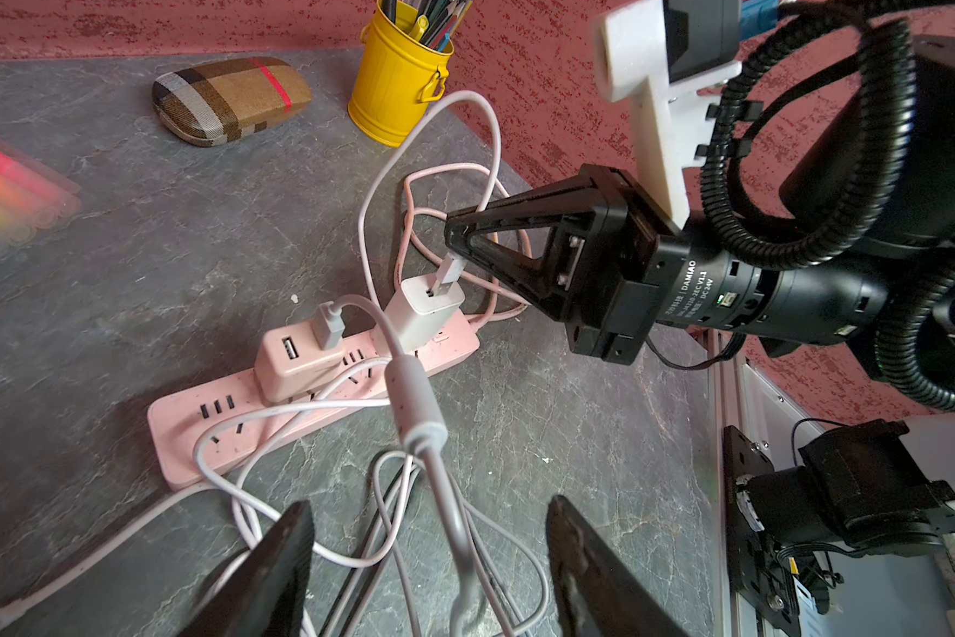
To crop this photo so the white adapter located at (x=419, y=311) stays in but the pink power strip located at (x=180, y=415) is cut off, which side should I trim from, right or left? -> left
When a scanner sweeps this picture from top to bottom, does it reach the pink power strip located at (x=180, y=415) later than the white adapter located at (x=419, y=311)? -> yes
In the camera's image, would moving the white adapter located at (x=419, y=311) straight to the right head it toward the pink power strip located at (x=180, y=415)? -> no
